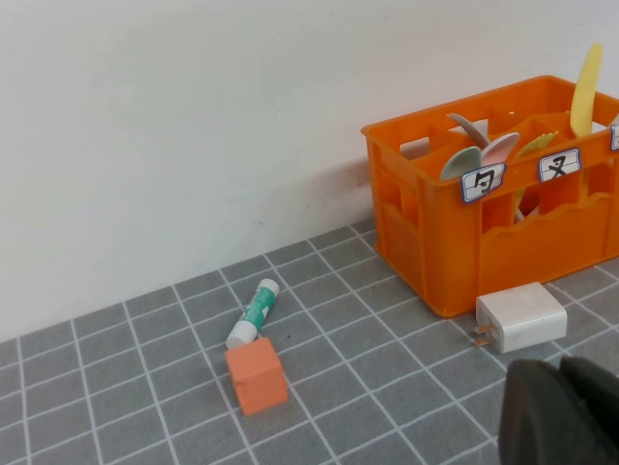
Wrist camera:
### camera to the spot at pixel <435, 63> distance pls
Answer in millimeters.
Maybe 648 mm.

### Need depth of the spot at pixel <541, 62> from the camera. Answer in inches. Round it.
The camera is 28 in from the spot at pixel <541, 62>.

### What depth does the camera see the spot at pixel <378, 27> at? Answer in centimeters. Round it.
61 cm from the camera.

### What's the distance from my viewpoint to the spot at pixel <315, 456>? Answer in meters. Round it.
It's about 0.43 m away.

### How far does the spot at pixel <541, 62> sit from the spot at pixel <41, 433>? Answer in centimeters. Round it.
It's about 61 cm.

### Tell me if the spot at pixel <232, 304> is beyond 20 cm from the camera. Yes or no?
yes

